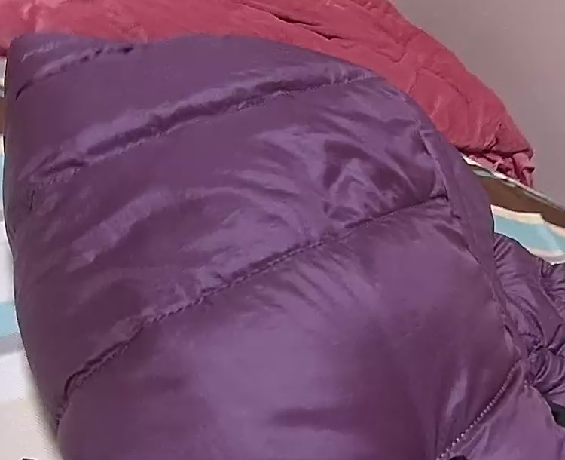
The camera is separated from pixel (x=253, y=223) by 131 mm.
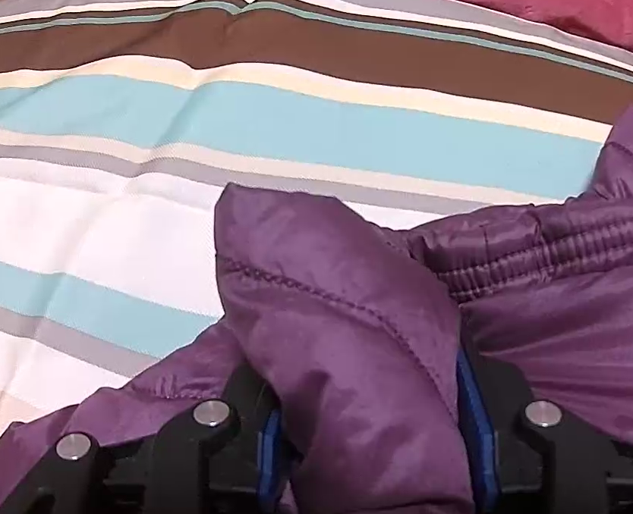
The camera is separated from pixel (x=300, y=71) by 203 mm.
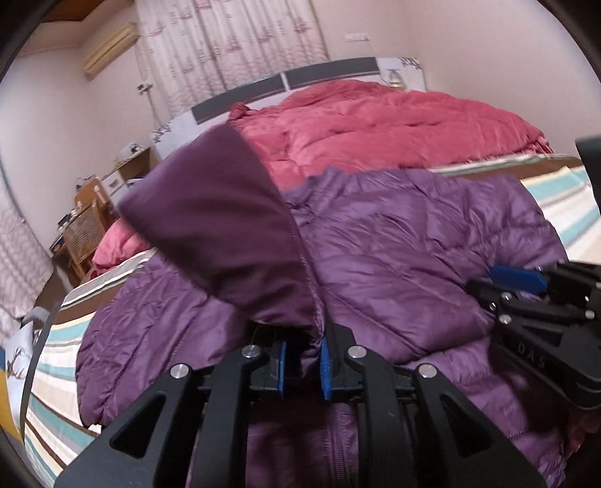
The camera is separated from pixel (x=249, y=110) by 1644 mm.
